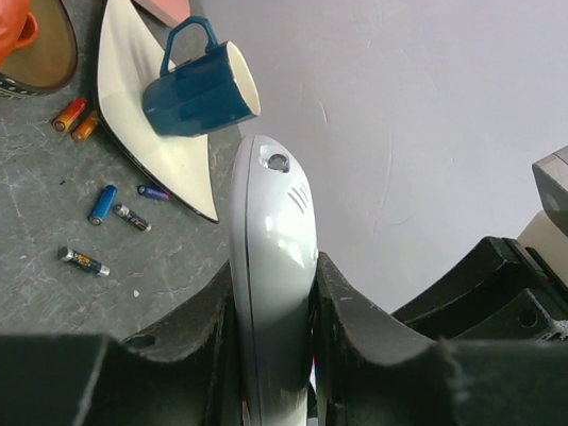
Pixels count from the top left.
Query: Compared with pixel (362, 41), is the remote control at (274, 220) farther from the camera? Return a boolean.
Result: false
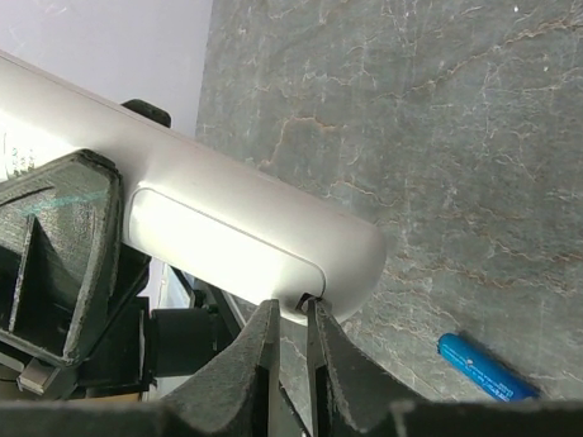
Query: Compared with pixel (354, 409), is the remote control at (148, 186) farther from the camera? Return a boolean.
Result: true
